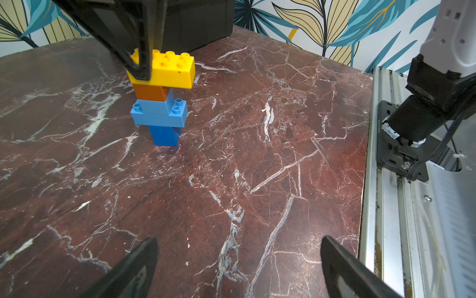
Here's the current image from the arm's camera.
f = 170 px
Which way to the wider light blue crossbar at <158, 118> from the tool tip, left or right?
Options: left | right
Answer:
left
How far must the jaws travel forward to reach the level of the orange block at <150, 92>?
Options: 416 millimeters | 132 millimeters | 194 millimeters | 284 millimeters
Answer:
132 millimeters
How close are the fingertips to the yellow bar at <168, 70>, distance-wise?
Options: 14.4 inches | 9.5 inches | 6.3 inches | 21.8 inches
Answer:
6.3 inches
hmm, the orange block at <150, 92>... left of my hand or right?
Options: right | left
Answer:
left
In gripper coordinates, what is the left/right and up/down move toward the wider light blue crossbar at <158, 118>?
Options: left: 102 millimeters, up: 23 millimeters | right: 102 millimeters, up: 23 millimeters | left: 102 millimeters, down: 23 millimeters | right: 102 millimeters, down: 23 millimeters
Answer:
left: 102 millimeters, up: 23 millimeters
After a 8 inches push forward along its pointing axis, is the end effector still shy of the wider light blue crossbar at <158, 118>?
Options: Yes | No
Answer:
No
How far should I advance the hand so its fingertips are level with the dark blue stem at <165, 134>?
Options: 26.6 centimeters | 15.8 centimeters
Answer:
15.8 centimeters
